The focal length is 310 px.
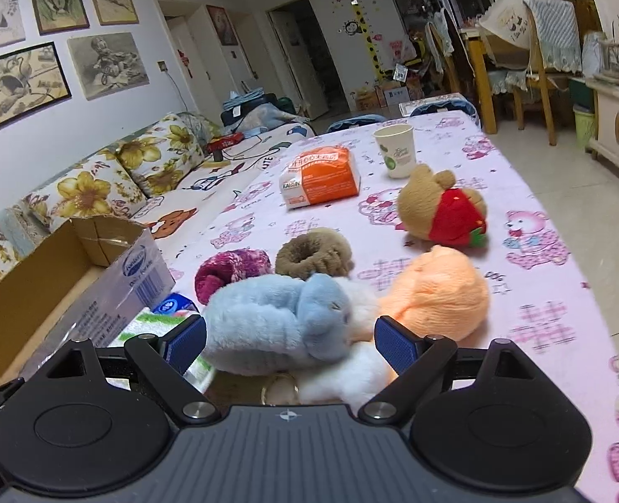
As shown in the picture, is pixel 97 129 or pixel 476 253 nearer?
pixel 476 253

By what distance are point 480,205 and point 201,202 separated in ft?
3.475

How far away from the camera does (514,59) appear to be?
1326 mm

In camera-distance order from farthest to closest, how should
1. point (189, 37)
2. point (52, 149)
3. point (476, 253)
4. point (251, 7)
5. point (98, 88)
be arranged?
point (251, 7)
point (189, 37)
point (98, 88)
point (52, 149)
point (476, 253)

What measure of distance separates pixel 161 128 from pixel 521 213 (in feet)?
5.462

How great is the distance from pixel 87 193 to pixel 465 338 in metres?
1.274

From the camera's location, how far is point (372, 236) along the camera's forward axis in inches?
15.43

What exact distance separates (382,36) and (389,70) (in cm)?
48.8

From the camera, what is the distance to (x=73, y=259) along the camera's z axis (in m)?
0.398

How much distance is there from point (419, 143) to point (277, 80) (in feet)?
12.317

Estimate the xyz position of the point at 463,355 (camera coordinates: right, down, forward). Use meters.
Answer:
(0.049, 0.033, 0.085)

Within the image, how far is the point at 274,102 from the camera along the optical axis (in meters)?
1.911

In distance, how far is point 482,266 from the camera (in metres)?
0.275

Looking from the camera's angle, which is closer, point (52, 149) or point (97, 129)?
point (52, 149)

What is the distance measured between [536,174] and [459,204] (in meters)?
1.334

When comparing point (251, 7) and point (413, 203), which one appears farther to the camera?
point (251, 7)

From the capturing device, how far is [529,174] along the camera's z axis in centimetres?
119.2

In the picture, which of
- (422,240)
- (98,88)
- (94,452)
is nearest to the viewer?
(94,452)

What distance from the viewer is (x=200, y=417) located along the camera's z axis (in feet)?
0.178

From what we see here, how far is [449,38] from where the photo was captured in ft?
5.139

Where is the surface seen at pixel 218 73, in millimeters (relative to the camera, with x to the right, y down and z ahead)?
(-891, -1793, 2647)

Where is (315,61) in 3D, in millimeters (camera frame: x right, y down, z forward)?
(141, -3066, 4332)

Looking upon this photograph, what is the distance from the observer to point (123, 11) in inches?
52.57
